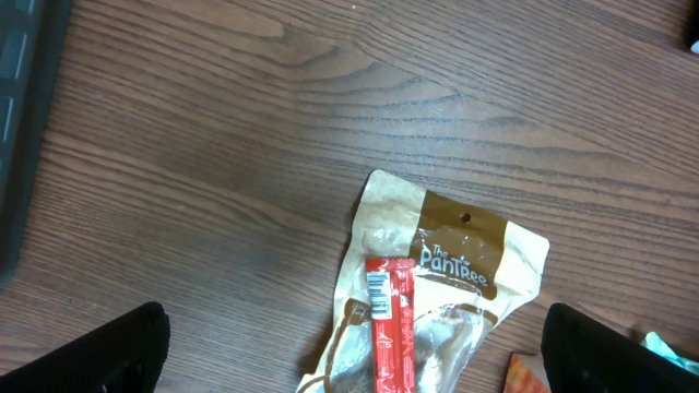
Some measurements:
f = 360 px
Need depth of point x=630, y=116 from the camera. 0.268 m
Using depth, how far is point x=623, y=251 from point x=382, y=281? 0.204 m
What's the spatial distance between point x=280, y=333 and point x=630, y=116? 0.318 m
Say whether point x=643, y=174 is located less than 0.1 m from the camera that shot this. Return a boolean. false
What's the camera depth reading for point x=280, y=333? 0.279 m
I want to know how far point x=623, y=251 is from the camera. 0.285 m
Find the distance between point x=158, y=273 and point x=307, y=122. 0.159 m
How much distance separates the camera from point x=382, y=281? 0.243 m
